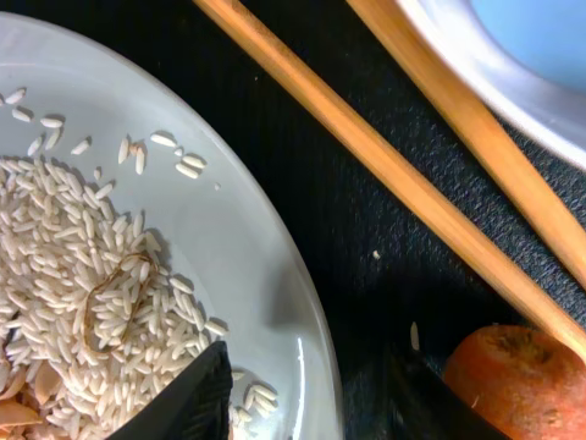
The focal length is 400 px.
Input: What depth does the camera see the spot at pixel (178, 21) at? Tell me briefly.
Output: 10.1 cm from the camera.
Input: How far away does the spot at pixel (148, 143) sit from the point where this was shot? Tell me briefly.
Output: Maybe 10.7 cm.
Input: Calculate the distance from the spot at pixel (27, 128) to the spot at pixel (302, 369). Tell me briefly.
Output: Around 10.3 cm.
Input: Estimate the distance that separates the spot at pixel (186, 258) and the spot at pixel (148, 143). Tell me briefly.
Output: Straight line: 3.2 cm.
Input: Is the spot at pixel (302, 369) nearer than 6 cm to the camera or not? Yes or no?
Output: No.
